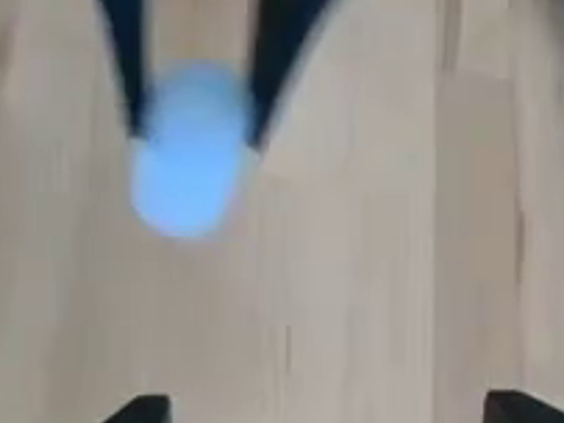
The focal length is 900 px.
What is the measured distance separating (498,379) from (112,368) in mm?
196

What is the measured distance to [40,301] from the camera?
17.09 inches

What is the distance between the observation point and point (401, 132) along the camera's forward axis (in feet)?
1.681

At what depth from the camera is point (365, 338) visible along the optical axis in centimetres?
45.8

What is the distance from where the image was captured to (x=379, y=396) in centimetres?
44.7

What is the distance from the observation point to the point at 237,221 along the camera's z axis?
47.1 centimetres

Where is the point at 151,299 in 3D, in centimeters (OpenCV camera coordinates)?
(-6.5, 4.4, 44.6)

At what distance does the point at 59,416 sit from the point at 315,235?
0.160 m

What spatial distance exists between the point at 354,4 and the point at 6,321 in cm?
27.1

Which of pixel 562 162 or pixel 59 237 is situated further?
pixel 562 162

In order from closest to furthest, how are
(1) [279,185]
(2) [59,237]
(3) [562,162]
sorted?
1. (2) [59,237]
2. (1) [279,185]
3. (3) [562,162]

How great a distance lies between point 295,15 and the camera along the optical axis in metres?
0.248

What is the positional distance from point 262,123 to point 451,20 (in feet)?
1.022

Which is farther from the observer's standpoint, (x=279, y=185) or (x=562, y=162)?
(x=562, y=162)

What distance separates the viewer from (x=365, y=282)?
47.1 centimetres

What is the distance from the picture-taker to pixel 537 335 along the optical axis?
1.566ft

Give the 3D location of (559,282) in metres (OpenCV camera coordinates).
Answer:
(0.150, 0.039, 0.493)

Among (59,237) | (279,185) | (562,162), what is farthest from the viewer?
(562,162)

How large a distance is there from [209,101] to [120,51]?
0.104 feet

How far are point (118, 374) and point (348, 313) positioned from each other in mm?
121

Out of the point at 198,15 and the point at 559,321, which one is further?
the point at 198,15

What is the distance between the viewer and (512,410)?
10.1 centimetres

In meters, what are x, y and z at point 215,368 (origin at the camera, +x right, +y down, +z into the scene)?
(-0.033, 0.077, 0.438)
